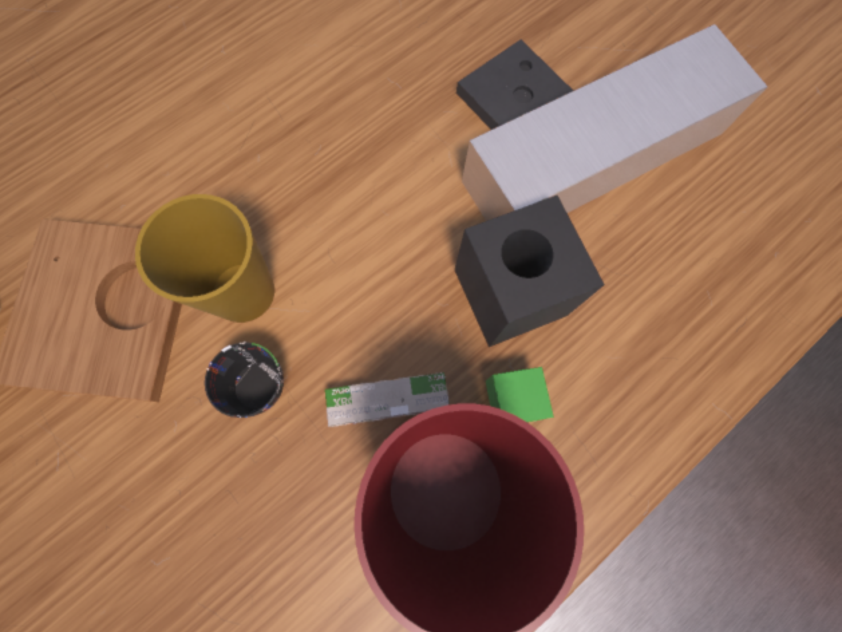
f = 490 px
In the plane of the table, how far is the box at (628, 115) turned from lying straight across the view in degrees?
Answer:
29
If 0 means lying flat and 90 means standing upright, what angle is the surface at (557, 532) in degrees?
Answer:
89
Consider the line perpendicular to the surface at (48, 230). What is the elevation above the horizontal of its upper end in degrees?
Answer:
90
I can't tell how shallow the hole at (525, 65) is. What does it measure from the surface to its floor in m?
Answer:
0.006
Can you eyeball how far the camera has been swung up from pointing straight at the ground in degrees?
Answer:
15
